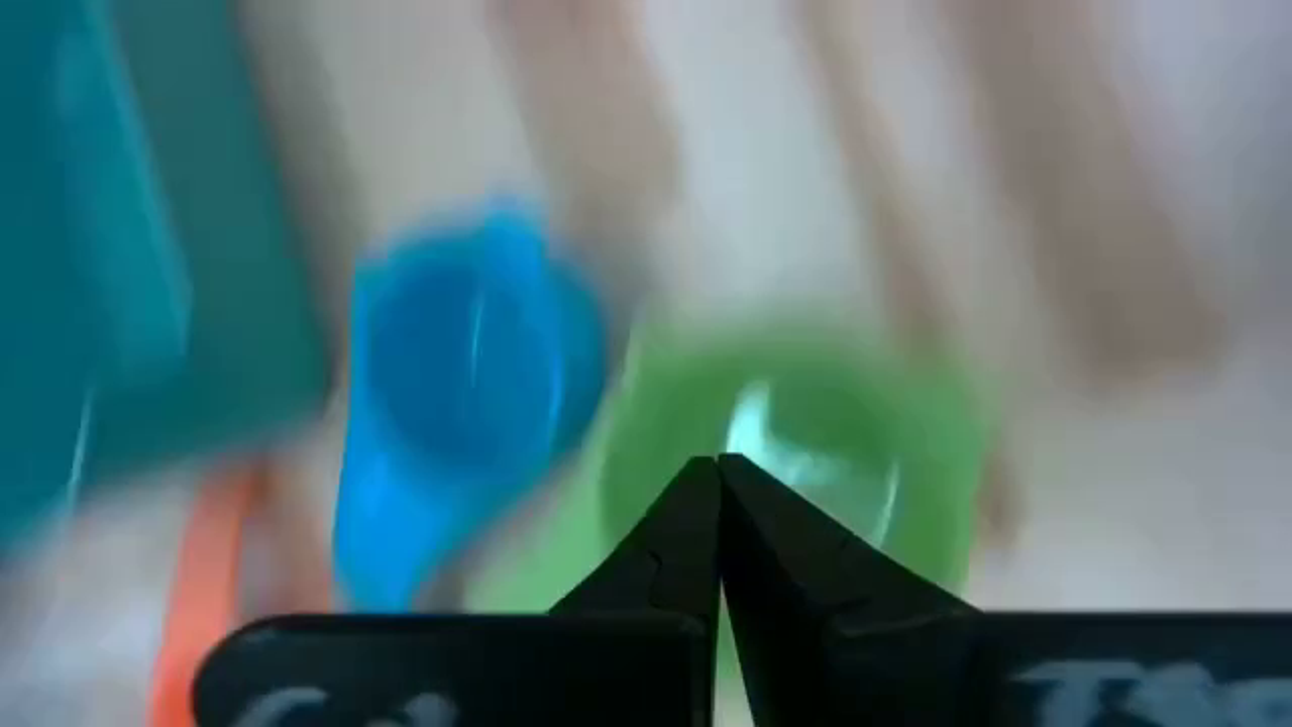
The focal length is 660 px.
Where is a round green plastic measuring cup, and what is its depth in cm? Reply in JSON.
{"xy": [858, 423], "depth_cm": 14.8}
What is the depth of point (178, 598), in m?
0.24
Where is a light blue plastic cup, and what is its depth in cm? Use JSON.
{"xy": [477, 376], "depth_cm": 16.2}
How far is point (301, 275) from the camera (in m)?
0.21
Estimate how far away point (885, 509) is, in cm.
14.7
